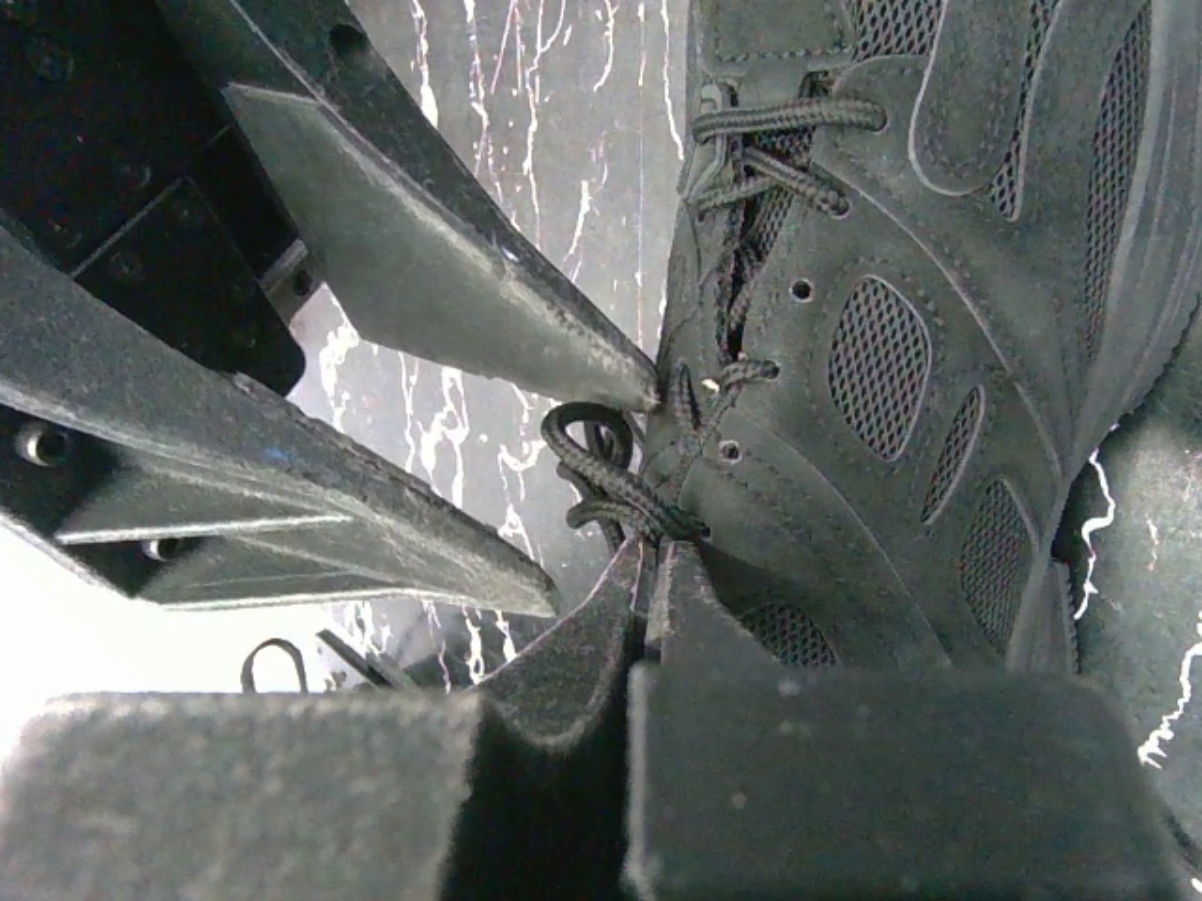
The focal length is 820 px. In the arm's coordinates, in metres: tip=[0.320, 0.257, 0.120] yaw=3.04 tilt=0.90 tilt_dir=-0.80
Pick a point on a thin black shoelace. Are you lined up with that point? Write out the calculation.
Thin black shoelace: at (624, 505)
Where the gripper would land if it went straight down: (932, 428)
Error right in the picture: about -0.004 m
Error up in the picture: about 0.010 m, after correcting for the viewing angle (in raw pixels, the point is below the landing spot)
Picture right, in the arm's axes = (cos(yaw), sin(yaw)) = (cos(3.04), sin(3.04)) = (-0.995, 0.101)
Picture up, in the arm's axes = (-sin(yaw), cos(yaw)) = (-0.101, -0.995)
Move = error right * picture right + error up * picture up = -0.004 * (-0.995, 0.101) + 0.010 * (-0.101, -0.995) = (0.003, -0.010) m
Goal = tip + move = (0.320, 0.257) + (0.003, -0.010) = (0.323, 0.247) m
Length of the move = sqrt(0.003^2 + (-0.010)^2) = 0.010 m
Lined up (within 0.02 m)? 0.010 < 0.02, so yes
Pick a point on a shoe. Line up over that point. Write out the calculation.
Shoe: at (960, 158)
Where the gripper would land if it went straight down: (932, 428)
Error right in the picture: about 0.032 m
Error up in the picture: about 0.068 m
Picture right, in the arm's axes = (cos(yaw), sin(yaw)) = (cos(3.04), sin(3.04)) = (-0.995, 0.101)
Picture up, in the arm's axes = (-sin(yaw), cos(yaw)) = (-0.101, -0.995)
Move = error right * picture right + error up * picture up = 0.032 * (-0.995, 0.101) + 0.068 * (-0.101, -0.995) = (-0.039, -0.064) m
Goal = tip + move = (0.320, 0.257) + (-0.039, -0.064) = (0.281, 0.193) m
Length of the move = sqrt((-0.039)^2 + (-0.064)^2) = 0.075 m
Lined up already (within 0.02 m)? 0.075 >= 0.02, so no
